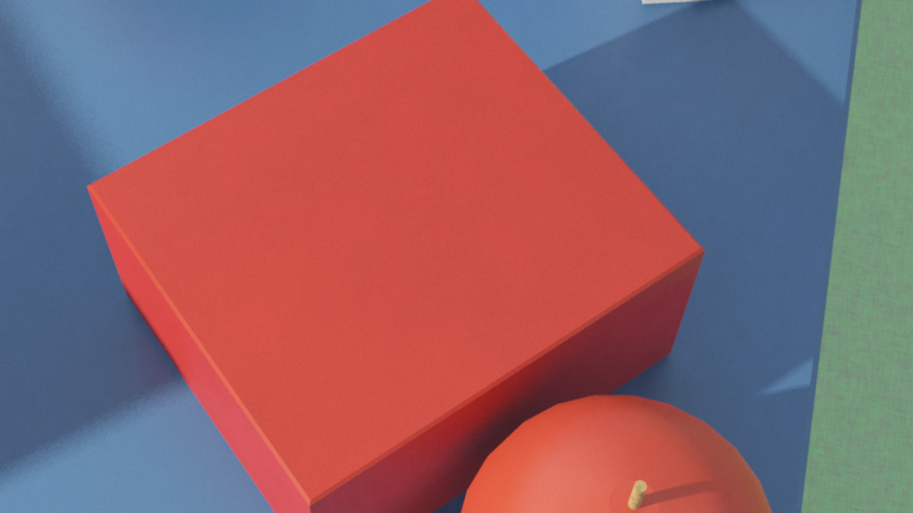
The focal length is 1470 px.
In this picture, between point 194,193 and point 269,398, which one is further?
point 194,193

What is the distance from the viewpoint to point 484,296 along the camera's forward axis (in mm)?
337

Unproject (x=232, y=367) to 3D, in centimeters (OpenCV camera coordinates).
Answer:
(-5.0, 2.5, 32.6)

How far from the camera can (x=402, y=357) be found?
329 millimetres

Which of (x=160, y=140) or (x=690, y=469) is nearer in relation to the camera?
(x=690, y=469)

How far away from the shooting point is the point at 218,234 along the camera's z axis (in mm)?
343

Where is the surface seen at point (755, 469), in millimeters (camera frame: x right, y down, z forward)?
(76, 55, 378)

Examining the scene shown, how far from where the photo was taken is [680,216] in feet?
1.361

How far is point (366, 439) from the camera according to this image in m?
0.319

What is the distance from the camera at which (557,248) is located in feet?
1.127

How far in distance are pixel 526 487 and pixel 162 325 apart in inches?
4.25

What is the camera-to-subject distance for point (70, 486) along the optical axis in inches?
14.63

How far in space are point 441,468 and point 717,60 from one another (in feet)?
0.546

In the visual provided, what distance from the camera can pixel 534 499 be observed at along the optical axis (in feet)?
1.008

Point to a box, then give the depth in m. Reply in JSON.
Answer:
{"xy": [396, 263], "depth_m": 0.340}

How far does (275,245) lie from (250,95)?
0.336ft

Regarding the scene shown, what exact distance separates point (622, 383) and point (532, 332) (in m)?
0.062
